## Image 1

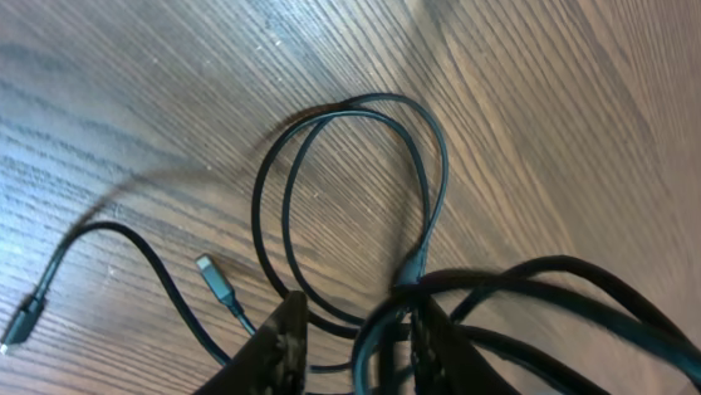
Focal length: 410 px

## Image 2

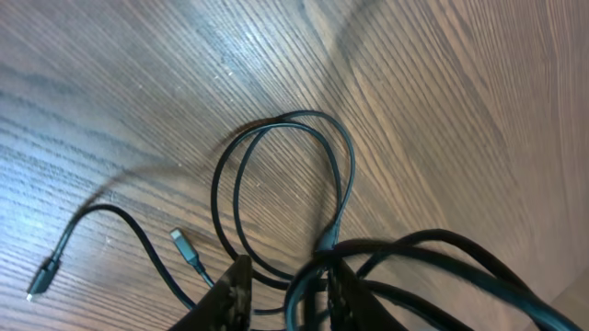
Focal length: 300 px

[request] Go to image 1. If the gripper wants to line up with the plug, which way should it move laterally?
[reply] Left.
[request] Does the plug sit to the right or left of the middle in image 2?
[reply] Left.
